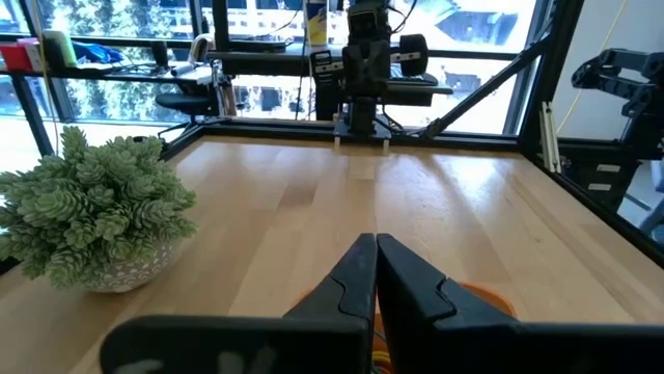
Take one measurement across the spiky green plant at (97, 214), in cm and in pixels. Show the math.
Real size ≈ 11.0 cm
Edges: (97, 147), (97, 283)
Size in the image = 283 − 147 = 136 px
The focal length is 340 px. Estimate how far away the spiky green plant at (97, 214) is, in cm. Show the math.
Depth = focal length × real size ÷ size in the image = 340 × 11.0 ÷ 136 = 27.5 cm
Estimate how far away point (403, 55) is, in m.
0.54
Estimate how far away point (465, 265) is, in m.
0.38
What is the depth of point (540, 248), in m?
0.41
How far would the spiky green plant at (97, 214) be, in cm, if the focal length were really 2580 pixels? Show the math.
Depth = focal length × real size ÷ size in the image = 2580 × 11.0 ÷ 136 = 208.7 cm
